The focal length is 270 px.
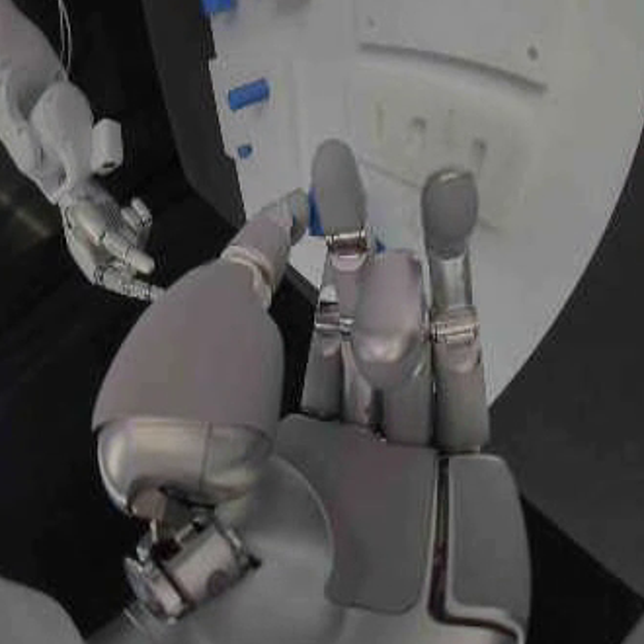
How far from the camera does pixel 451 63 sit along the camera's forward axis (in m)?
0.101

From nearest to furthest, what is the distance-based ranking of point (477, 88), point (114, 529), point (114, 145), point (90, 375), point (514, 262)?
point (477, 88)
point (514, 262)
point (114, 145)
point (114, 529)
point (90, 375)

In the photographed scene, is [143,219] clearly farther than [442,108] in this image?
Yes

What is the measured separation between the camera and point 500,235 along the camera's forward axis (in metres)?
0.135

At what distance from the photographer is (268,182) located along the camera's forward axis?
10.37 inches

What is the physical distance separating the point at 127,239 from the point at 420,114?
1.221ft

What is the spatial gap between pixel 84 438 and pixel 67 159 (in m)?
0.785

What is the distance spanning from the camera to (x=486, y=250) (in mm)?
147

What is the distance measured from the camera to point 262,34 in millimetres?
156

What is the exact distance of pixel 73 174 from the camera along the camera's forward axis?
211 mm

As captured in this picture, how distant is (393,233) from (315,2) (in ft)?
0.463

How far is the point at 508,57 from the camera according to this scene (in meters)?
0.079

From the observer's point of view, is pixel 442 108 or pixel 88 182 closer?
pixel 442 108

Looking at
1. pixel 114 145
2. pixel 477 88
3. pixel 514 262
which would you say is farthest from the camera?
pixel 114 145

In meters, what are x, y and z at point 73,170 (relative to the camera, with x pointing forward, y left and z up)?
(0.208, 0.299, 0.133)

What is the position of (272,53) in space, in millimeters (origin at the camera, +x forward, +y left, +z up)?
(161, 36, 166)

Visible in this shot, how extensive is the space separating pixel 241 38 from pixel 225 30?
0.029 metres

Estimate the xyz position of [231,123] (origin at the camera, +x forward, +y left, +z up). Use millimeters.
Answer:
(249, 100, 174)

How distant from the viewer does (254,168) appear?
0.876 ft

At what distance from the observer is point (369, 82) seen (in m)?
0.129

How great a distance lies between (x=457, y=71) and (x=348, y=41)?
0.068m

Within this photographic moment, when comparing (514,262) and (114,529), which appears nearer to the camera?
(514,262)

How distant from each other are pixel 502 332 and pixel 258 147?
0.833ft
